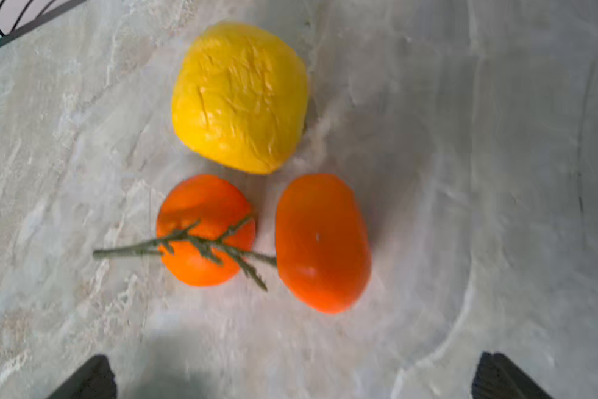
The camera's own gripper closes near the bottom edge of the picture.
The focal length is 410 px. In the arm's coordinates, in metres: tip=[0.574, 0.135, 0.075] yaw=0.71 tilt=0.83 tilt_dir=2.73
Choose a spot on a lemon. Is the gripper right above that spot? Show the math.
Lemon: pixel (242, 85)
Where the gripper would land: (366, 335)
Offset right in the picture ≈ -0.027 m
Offset up in the picture ≈ 0.079 m
Picture right, in the arm's axes = (cos(yaw), sin(yaw)) = (cos(0.71), sin(0.71)) = (0.758, 0.652)
Picture up, in the arm's axes = (-sin(yaw), cos(yaw)) = (-0.652, 0.758)
Move = offset right × picture right + offset up × picture up = -0.027 × (0.758, 0.652) + 0.079 × (-0.652, 0.758) = (-0.072, 0.042) m
New position = tip + move = (0.574, 0.135) + (-0.072, 0.042) = (0.502, 0.177) m
Distance to move = √((-0.072)² + 0.042²) = 0.083 m
Lined up (within 0.02 m)? 0.083 ≥ 0.02, so no
